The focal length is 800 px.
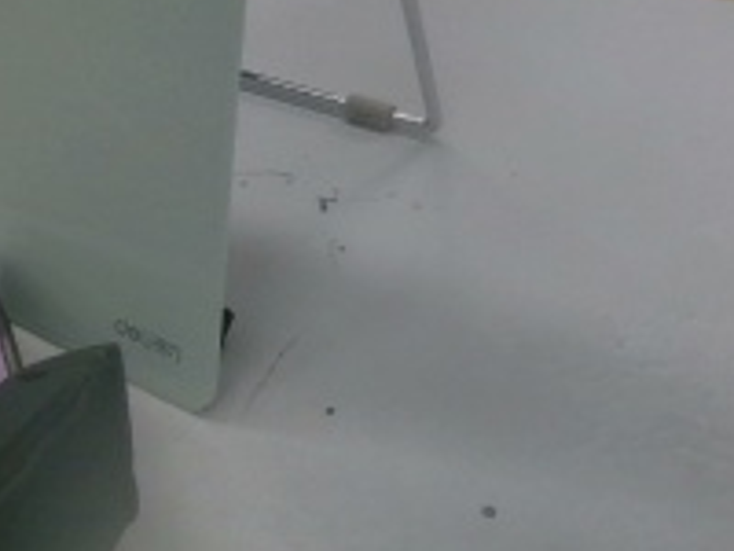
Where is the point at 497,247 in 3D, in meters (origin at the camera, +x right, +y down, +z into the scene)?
(0.040, -0.008, 0.241)

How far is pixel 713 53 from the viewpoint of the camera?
33.7cm

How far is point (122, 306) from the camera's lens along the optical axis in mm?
200

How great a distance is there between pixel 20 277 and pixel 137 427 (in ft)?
0.19

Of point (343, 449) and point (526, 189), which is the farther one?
point (526, 189)

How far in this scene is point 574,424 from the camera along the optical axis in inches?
7.29

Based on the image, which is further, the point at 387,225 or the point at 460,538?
the point at 387,225

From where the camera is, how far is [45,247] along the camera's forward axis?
211 mm

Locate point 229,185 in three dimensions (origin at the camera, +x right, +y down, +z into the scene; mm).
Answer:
(-29, -19, 172)

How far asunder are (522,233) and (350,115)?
0.311ft

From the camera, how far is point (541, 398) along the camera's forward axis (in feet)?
0.63

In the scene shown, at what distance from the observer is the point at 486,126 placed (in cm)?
29.9

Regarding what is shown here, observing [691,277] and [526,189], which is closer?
[691,277]

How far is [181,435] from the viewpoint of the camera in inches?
7.52

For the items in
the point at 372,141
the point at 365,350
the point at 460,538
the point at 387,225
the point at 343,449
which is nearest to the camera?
the point at 460,538

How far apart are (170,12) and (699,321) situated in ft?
0.50

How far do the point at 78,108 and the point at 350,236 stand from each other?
0.09 metres

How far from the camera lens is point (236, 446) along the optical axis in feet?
0.61

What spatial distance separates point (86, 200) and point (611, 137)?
18.4cm

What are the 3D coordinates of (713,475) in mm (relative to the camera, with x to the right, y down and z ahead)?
(77, 45, 171)

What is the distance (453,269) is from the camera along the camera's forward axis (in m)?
0.23

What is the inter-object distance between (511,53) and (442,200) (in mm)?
118

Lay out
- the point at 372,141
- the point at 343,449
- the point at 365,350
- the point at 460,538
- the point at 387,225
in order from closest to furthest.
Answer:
the point at 460,538 → the point at 343,449 → the point at 365,350 → the point at 387,225 → the point at 372,141
